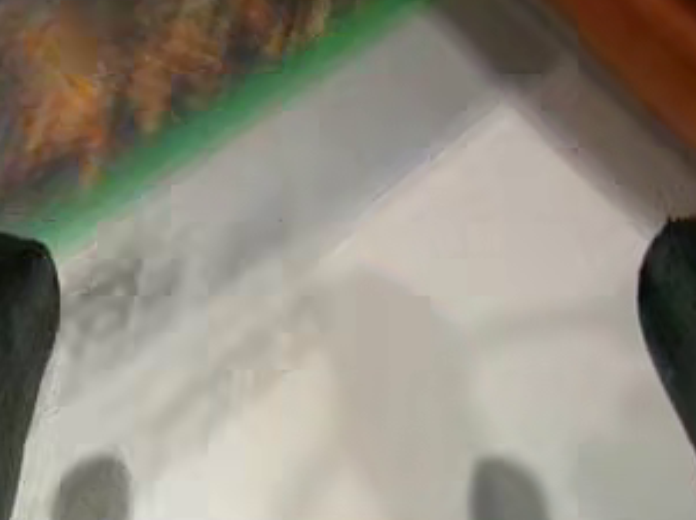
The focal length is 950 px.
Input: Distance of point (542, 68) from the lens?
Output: around 22.0 centimeters
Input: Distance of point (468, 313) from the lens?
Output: around 19.5 centimeters
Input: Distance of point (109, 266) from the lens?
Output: around 18.2 centimeters
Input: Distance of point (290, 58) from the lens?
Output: around 20.7 centimeters
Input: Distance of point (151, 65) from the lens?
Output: around 19.9 centimeters
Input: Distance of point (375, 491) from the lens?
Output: around 17.9 centimeters
